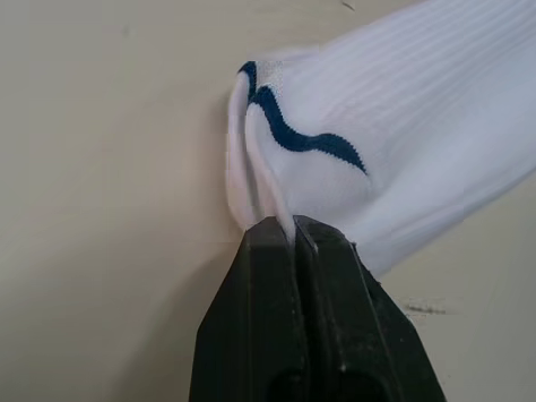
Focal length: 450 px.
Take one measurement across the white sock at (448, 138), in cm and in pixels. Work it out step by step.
Actual span ≈ 7.6 cm
Endpoints: (387, 17), (482, 204)
Span in pixels = √((482 − 387)² + (204 − 17)²) = 210 px
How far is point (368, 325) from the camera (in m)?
0.063
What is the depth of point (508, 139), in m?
0.160
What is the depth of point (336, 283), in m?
0.069
